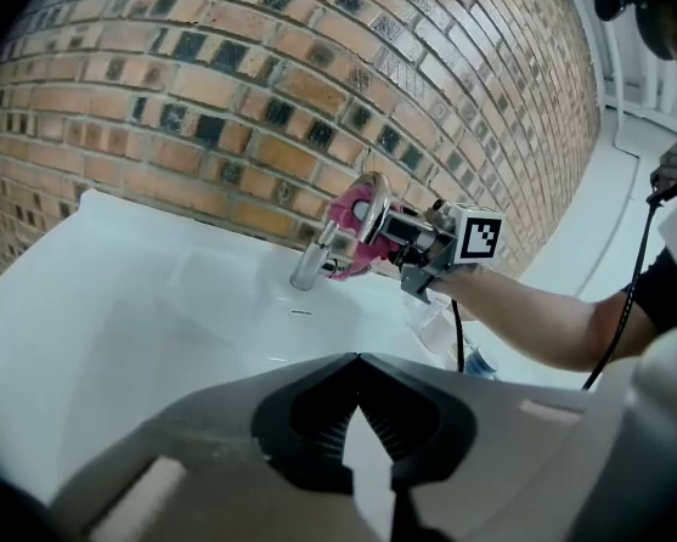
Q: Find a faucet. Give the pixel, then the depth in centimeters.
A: (322, 244), 33 cm
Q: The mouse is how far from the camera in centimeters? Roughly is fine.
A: can't see any mouse
